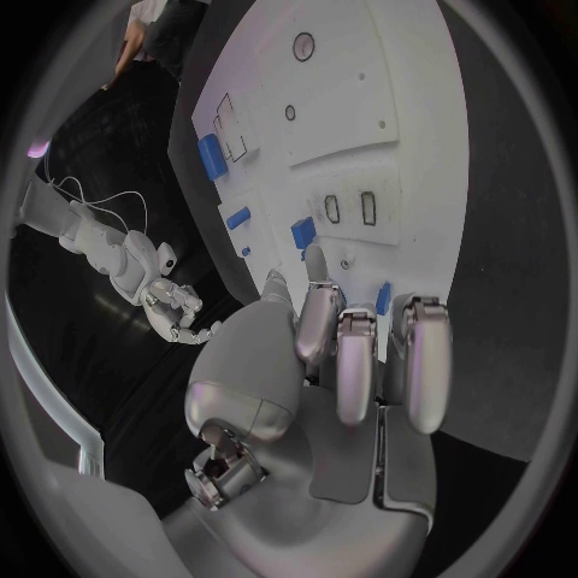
viewer distance to the spot at pixel 260,140 - 0.159 m
the small blue peg at 384,298 camera range - 0.139 m
the spot at pixel 235,254 depth estimate - 0.391 m
farther one between the spot at pixel 393,187 and the spot at pixel 243,164 - the spot at pixel 243,164
z offset the spot at pixel 252,292 from the spot at pixel 224,196 - 0.154 m
